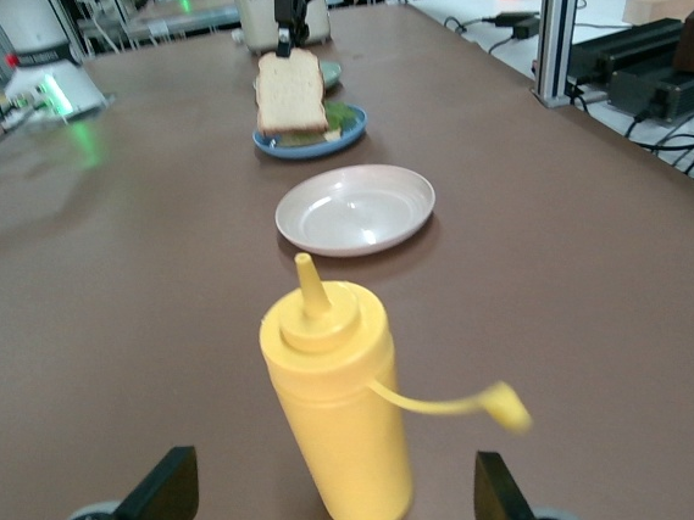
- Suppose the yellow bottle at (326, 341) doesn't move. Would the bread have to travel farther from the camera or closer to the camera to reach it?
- closer
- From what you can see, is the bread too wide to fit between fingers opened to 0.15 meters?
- no
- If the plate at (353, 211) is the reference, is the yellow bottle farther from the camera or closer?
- closer
